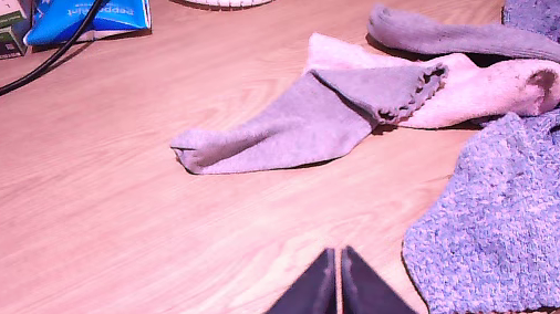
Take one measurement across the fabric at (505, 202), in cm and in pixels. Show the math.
Actual size ≈ 12.2 cm
Edge pixels: (496, 121), (518, 311)
Size in pixels = sqrt((518 - 496)^2 + (311 - 121)^2) = 191 px
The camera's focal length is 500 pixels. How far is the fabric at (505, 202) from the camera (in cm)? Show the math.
Distance from the camera = focal length * actual size / size in pixels = 500 * 12.2 / 191 = 31.9 cm
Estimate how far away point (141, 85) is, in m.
0.46
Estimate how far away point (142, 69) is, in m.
0.48
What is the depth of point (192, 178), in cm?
38.5
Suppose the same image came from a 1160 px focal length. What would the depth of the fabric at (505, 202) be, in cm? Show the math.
Distance from the camera = focal length * actual size / size in pixels = 1160 * 12.2 / 191 = 74.1 cm
